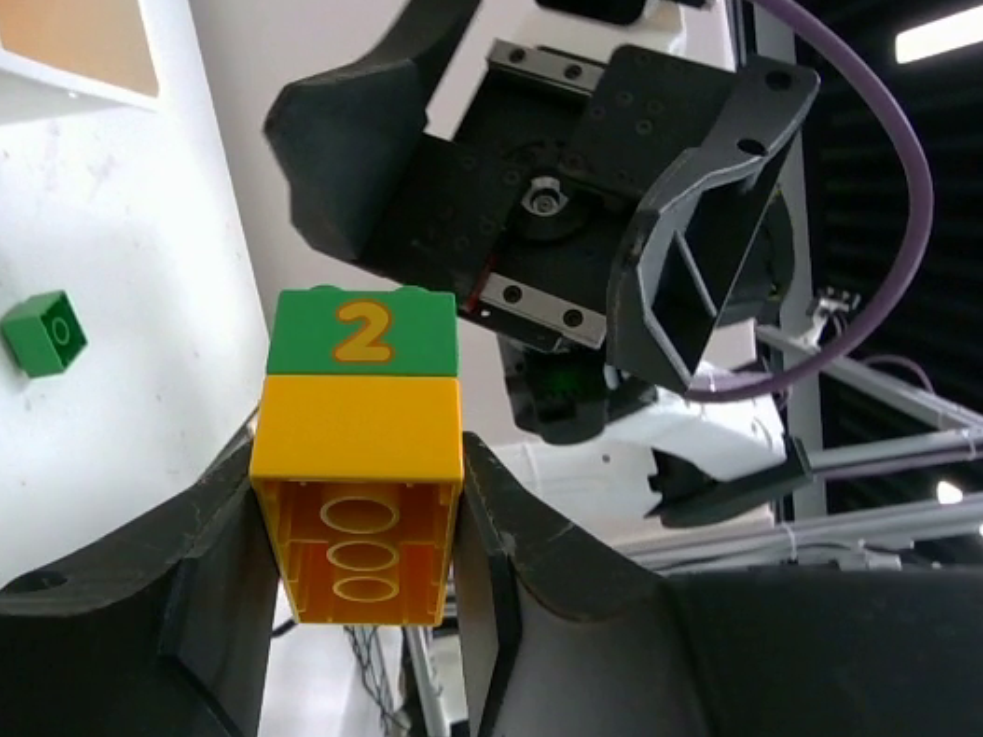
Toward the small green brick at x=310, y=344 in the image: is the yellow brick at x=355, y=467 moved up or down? up
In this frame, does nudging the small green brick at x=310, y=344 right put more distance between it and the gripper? no
